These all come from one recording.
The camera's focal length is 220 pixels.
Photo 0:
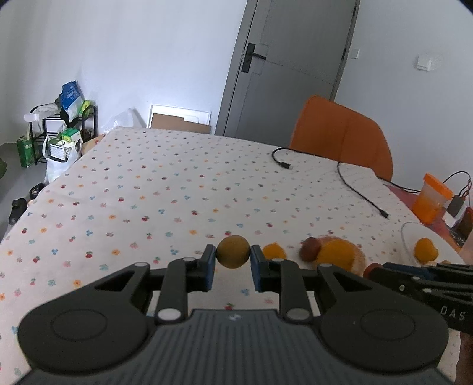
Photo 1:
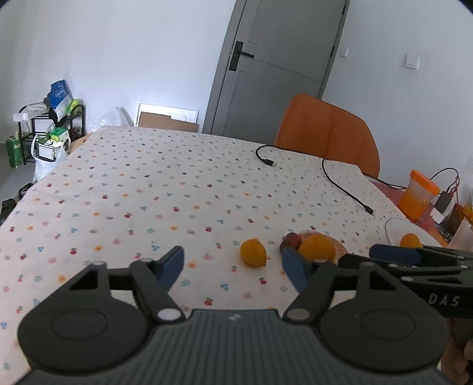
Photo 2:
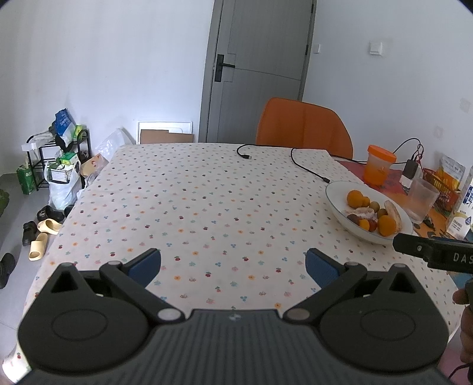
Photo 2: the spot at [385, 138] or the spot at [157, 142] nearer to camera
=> spot at [385, 138]
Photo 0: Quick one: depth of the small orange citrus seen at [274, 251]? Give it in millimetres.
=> 201
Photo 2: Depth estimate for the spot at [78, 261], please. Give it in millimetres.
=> 231
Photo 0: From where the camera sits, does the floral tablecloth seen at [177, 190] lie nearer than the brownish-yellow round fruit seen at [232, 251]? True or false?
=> false
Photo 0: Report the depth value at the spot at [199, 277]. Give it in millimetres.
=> 97
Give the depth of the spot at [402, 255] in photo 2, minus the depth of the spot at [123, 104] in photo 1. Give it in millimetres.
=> -1136
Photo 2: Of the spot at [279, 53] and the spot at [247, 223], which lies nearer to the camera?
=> spot at [247, 223]
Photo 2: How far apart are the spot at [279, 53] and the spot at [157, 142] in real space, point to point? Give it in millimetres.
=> 1315
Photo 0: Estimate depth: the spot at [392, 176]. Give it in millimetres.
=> 1016
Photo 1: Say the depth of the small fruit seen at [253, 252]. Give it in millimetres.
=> 205
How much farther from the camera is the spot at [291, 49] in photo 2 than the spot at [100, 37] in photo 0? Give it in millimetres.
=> 473
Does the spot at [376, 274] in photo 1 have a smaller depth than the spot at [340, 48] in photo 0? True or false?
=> true
